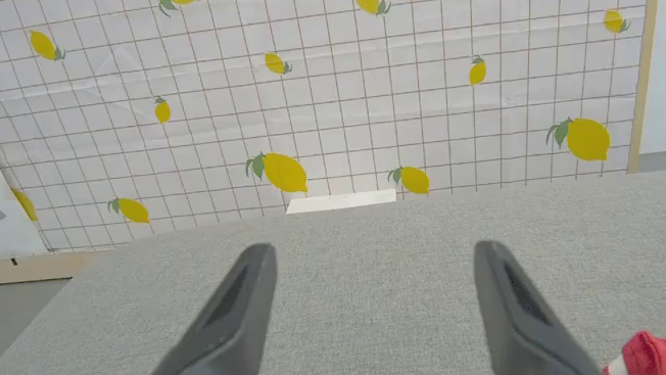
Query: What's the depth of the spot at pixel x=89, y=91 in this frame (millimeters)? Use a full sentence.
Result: Seen from the camera, the spot at pixel x=89, y=91 lies at a depth of 993 mm.
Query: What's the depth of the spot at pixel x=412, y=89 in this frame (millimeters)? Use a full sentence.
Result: Seen from the camera, the spot at pixel x=412, y=89 lies at a depth of 942 mm.
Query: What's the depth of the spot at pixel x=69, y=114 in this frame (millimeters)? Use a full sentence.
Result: Seen from the camera, the spot at pixel x=69, y=114 lies at a depth of 1018 mm.
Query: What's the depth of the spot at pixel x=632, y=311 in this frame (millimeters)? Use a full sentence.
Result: Seen from the camera, the spot at pixel x=632, y=311 lies at a depth of 282 mm.
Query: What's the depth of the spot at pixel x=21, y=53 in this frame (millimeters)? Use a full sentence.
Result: Seen from the camera, the spot at pixel x=21, y=53 lies at a depth of 969 mm.
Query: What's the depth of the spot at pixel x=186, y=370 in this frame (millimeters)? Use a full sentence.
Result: Seen from the camera, the spot at pixel x=186, y=370 lies at a depth of 75 mm.
